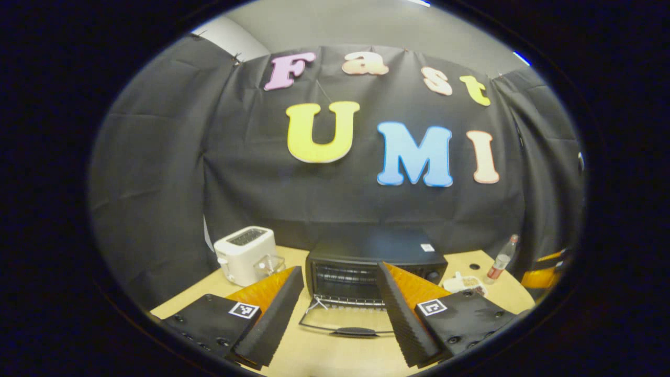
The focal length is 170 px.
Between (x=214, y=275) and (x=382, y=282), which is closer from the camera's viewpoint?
(x=382, y=282)

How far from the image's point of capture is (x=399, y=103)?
0.62 meters

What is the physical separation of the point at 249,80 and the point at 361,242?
108.8 cm

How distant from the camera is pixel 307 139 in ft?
2.28

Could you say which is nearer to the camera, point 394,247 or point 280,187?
point 394,247

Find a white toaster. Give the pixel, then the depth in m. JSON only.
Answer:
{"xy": [245, 253], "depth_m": 0.415}

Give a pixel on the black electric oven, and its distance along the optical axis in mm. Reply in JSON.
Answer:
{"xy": [372, 264], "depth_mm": 336}

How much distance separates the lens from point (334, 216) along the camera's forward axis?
28.55 inches

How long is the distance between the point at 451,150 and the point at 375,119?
391 millimetres

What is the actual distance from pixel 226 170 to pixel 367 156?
27.78 inches

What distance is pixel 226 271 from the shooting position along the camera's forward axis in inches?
15.43

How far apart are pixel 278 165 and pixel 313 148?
182 mm

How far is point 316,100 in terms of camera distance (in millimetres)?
673

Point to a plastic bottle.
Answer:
[500, 258]

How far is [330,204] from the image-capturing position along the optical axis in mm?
720

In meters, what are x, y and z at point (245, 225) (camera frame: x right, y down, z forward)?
(-0.481, 0.196, 0.785)

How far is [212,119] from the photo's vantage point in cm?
68.5

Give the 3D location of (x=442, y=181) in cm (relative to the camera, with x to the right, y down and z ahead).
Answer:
(48.0, -5.9, 64.2)

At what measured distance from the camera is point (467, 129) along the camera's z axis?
57.9 cm

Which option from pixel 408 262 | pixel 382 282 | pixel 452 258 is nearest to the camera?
pixel 382 282
